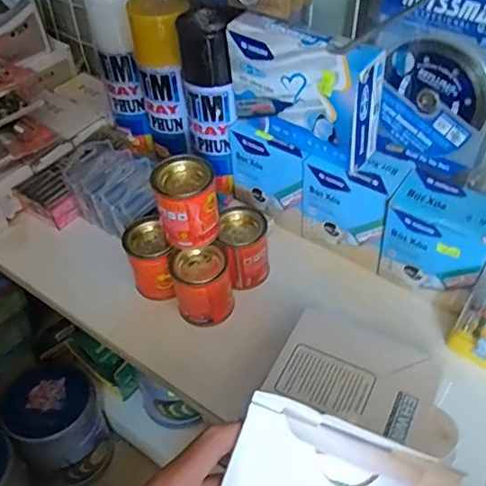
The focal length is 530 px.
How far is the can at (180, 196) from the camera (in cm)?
49.7
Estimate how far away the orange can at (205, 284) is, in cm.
50.9
